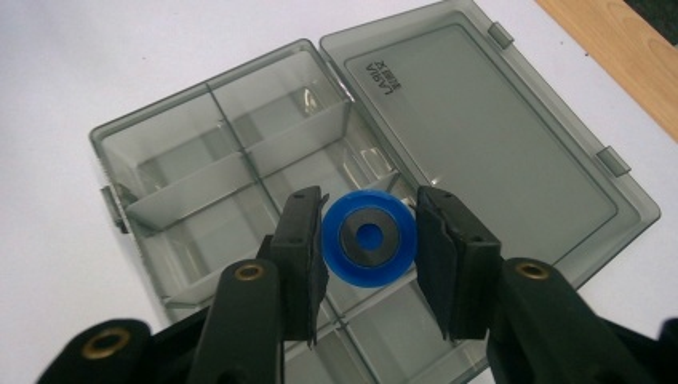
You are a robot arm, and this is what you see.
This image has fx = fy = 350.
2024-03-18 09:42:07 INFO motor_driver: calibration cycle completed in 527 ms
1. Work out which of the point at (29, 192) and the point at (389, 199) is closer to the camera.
The point at (389, 199).
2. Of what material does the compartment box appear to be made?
Translucent grey plastic
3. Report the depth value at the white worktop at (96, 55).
24.2 cm.
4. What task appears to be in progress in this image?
A gripper appears to be picking up or placing a small round object at a compartment box.
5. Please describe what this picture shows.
A dark two-fingered gripper holds a round blue object with a dark ring above an open, translucent grey compartment box on a white surface.
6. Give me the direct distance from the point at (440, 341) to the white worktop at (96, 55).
29.4 cm.
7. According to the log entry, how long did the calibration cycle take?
527 ms
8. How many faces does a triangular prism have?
A triangular prism has five faces.
